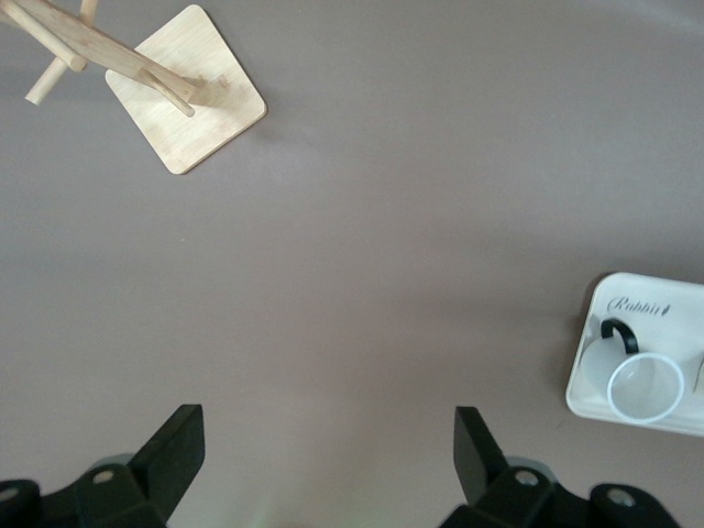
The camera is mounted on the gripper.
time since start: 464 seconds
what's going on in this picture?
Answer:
a robot gripper is over a plain grey surface, with a wooden stand with pegs at the top left and a white cup on a white tray at the right.
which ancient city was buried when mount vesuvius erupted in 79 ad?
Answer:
pompeii
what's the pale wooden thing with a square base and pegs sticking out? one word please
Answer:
rack
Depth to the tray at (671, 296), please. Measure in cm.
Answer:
60.0 cm
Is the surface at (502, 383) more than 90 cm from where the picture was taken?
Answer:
nope
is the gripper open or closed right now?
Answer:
it's open
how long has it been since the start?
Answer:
it's been 464 seconds.
